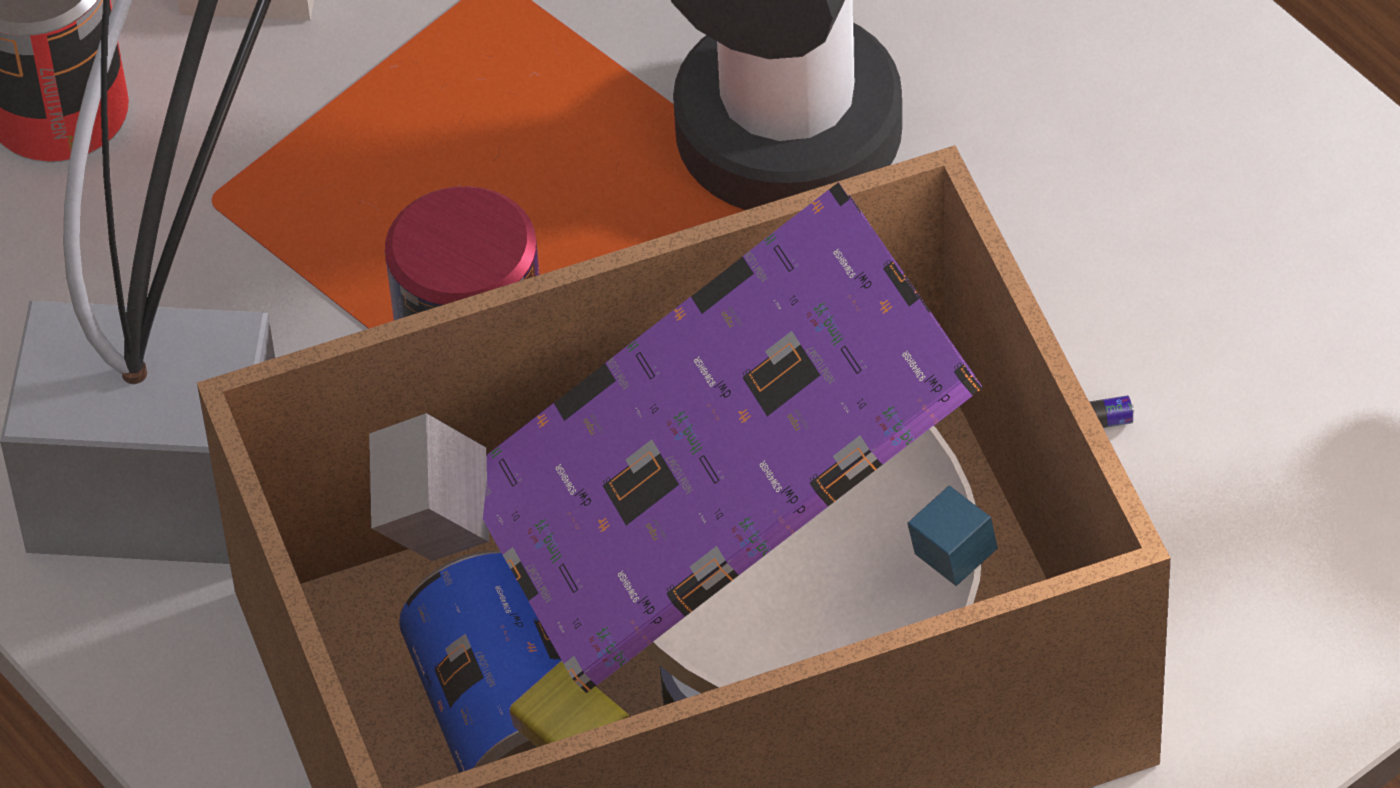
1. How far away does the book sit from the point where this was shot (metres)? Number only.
2.53
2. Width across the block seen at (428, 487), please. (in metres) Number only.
0.05
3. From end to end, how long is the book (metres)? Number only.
0.23
